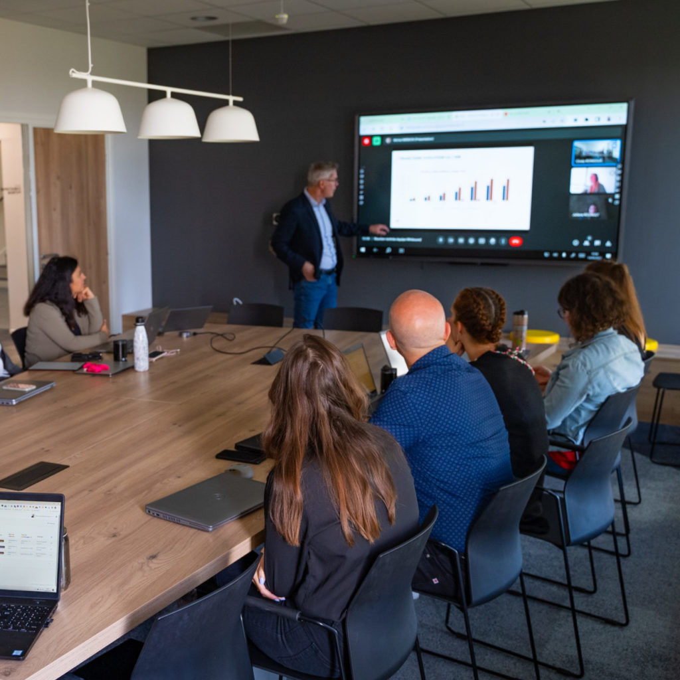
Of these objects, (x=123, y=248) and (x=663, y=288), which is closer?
(x=663, y=288)

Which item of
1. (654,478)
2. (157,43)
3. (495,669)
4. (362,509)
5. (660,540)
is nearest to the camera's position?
(362,509)

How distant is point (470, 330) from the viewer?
2.86 metres

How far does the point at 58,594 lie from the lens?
152 cm

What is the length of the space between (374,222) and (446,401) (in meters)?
4.17

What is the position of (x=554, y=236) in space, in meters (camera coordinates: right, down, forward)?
(1.61, -0.78, 5.63)

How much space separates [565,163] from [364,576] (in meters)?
4.49

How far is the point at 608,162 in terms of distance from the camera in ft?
17.7

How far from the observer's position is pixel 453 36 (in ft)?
19.0

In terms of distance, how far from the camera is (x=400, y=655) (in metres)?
1.90

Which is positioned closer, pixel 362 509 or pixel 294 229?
pixel 362 509

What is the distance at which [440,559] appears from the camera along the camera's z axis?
225cm

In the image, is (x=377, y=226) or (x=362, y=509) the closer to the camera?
(x=362, y=509)

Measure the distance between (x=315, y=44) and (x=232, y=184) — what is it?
55.9 inches

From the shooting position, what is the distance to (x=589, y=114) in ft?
17.7

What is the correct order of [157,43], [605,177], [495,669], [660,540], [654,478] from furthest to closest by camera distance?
[157,43]
[605,177]
[654,478]
[660,540]
[495,669]

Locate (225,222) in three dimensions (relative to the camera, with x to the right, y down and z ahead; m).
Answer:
(-1.06, -1.09, 6.95)

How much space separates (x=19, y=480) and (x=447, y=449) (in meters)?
1.24

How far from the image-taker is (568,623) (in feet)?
9.58

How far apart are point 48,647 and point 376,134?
17.2 ft

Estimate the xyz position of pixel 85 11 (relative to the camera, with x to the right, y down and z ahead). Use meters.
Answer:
(-1.97, -2.54, 5.80)

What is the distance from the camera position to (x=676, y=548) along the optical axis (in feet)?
11.7

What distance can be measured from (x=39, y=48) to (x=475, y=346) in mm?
5047
